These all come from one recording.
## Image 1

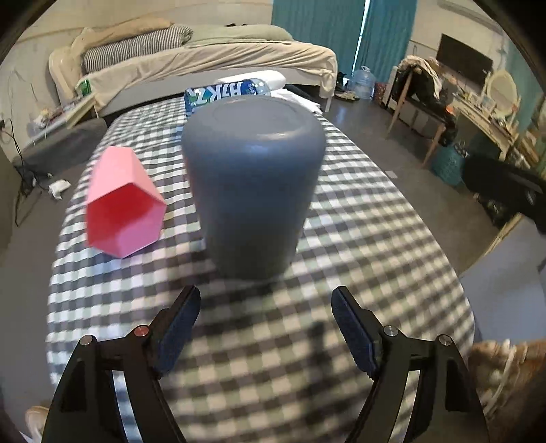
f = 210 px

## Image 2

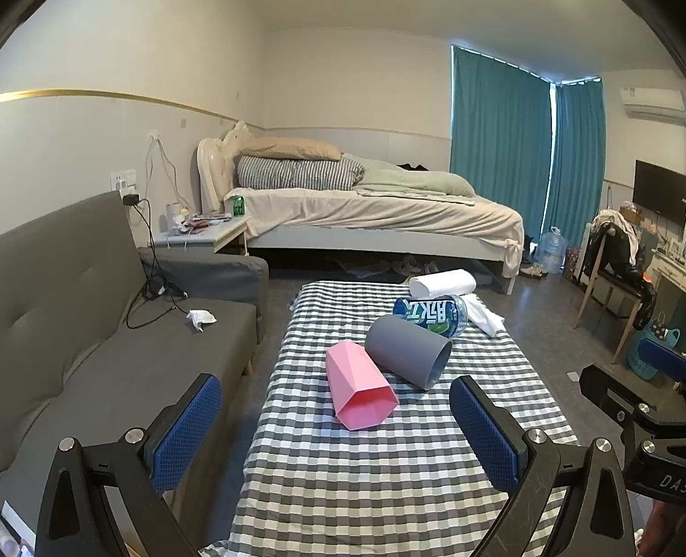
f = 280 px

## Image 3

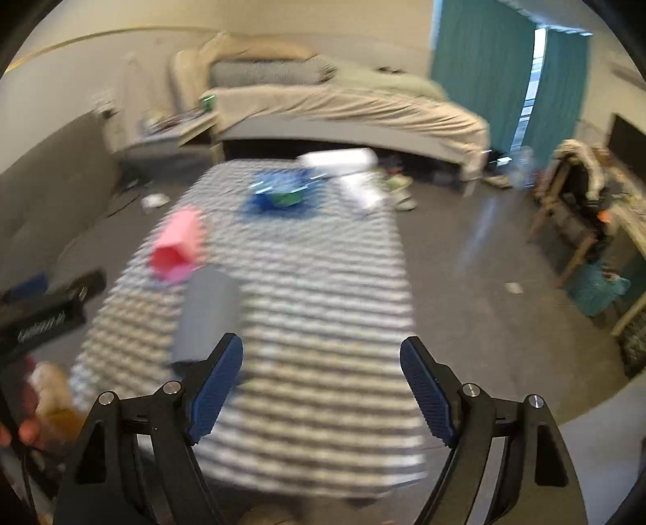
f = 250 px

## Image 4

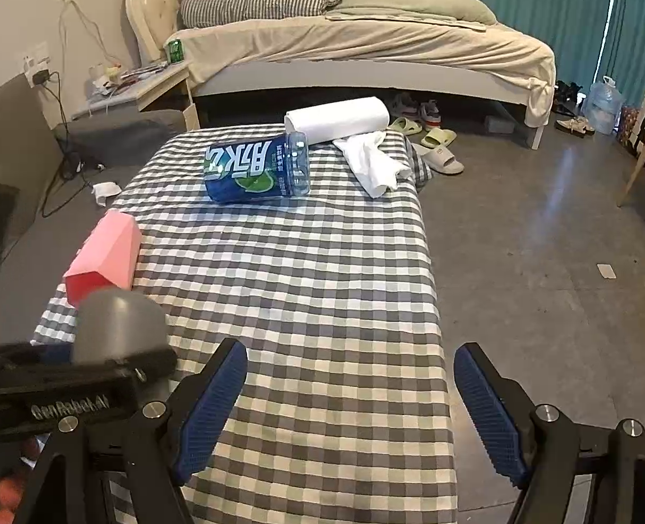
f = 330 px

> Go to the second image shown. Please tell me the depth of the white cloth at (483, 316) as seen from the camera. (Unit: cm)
roughly 46.7 centimetres
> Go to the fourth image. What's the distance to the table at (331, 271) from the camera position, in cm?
roughly 28.6 centimetres
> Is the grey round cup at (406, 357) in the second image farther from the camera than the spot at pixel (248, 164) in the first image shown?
yes
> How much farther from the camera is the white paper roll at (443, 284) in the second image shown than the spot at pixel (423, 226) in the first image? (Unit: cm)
34.7 centimetres
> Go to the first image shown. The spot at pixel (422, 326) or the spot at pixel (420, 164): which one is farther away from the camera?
the spot at pixel (420, 164)
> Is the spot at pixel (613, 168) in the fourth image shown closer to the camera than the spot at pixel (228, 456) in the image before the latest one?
no
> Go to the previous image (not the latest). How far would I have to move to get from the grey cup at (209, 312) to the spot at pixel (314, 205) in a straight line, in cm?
roughly 25.3 centimetres
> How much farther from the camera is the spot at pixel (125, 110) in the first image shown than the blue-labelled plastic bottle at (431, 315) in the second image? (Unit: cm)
73.2 centimetres
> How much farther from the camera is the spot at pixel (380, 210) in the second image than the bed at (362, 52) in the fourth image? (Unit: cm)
36.0 centimetres
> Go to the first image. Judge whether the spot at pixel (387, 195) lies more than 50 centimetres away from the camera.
no
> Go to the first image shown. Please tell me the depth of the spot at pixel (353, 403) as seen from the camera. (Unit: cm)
roughly 8.9 centimetres
